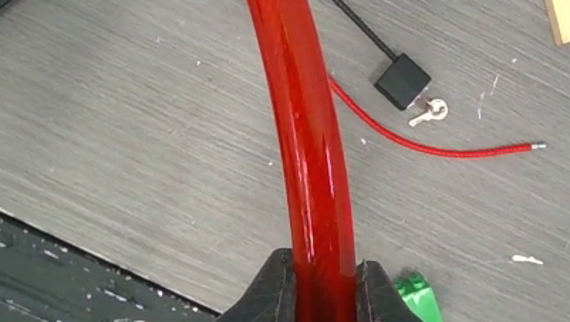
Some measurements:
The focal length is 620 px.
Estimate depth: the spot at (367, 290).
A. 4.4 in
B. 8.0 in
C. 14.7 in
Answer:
A. 4.4 in
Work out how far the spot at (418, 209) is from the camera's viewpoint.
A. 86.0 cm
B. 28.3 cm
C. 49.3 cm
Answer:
C. 49.3 cm
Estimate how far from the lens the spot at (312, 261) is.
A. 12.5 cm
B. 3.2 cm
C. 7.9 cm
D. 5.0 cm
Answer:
A. 12.5 cm
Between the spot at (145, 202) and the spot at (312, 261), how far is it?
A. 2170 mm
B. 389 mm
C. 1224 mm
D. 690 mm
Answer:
B. 389 mm
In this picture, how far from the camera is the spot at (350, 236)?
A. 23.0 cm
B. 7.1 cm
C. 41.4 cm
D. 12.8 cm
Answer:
D. 12.8 cm
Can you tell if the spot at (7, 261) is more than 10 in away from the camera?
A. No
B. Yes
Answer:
B. Yes
